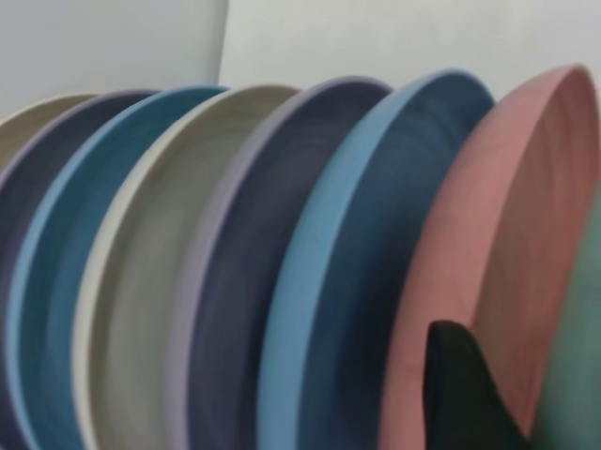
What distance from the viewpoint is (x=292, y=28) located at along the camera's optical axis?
16.76 inches

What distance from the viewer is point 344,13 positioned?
402 millimetres

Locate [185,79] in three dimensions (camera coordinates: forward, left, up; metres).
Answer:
(0.471, 0.099, 0.125)

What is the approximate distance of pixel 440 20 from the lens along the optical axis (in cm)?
36.6

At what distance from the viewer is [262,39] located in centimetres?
44.0

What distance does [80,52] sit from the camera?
1.351 ft

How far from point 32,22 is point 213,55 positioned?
14.0 centimetres

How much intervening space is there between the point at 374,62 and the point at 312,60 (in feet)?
0.16

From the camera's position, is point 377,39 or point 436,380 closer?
point 436,380

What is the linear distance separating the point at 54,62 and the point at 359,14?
21.2 centimetres

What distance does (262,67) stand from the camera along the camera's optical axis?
1.440ft

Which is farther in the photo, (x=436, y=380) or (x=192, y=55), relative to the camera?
(x=192, y=55)

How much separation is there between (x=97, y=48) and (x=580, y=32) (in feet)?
1.05

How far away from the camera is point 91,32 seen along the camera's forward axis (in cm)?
41.5

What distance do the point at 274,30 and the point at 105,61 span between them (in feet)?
0.42

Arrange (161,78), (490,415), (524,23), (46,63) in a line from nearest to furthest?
(490,415)
(524,23)
(46,63)
(161,78)

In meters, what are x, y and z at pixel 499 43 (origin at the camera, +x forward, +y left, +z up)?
(0.345, -0.114, 0.112)

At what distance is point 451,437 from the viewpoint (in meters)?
0.09

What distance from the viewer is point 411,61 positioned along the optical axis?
374mm

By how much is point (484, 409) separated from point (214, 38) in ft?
1.43

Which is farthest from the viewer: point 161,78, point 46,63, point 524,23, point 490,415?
point 161,78

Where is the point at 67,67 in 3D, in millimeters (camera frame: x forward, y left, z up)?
(408, 168, 116)

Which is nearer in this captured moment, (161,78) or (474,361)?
(474,361)
